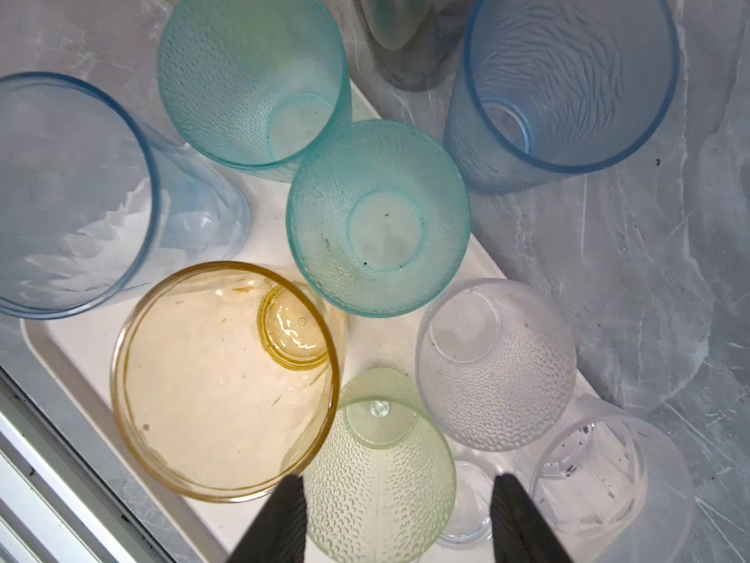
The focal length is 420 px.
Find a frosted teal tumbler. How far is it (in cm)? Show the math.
Pixel: (234, 23)
Opposite edges: (185, 138), (323, 5)
Size in pixels = sqrt((323 - 185)**2 + (138 - 5)**2) = 192 px
Real size ~ 7.8 cm
Depth = focal length * real size / size in pixels = 420 * 7.8 / 192 = 17.1 cm
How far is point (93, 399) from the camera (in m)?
0.288
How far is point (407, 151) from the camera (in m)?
0.180
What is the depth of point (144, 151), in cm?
15.4
